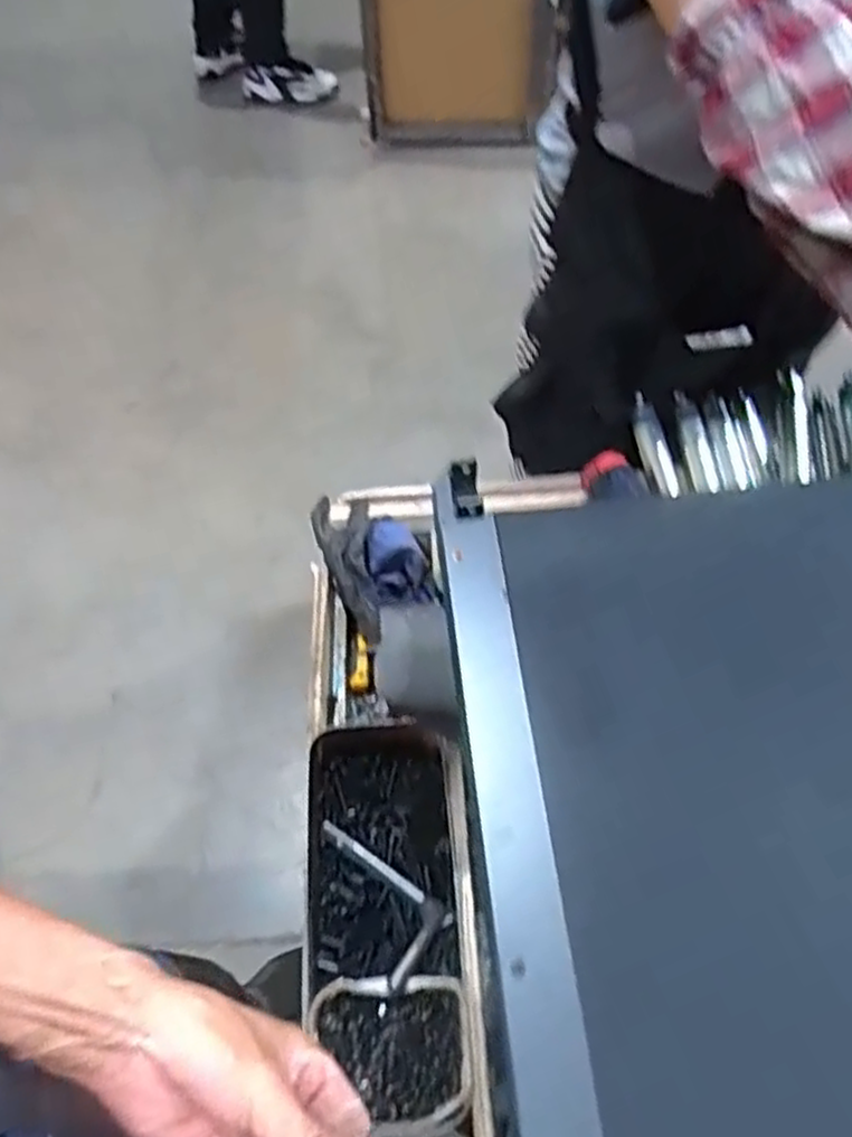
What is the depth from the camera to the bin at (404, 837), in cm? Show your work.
Edges: (371, 726), (387, 988)
Actual span across the view ≈ 23.4 cm
Span in pixels = √((387 - 371)² + (988 - 726)²) = 262 px
Focal length ≈ 840 px
Distance from the camera = focal length × actual span / span in pixels = 840 × 23.4 / 262 = 75.0 cm
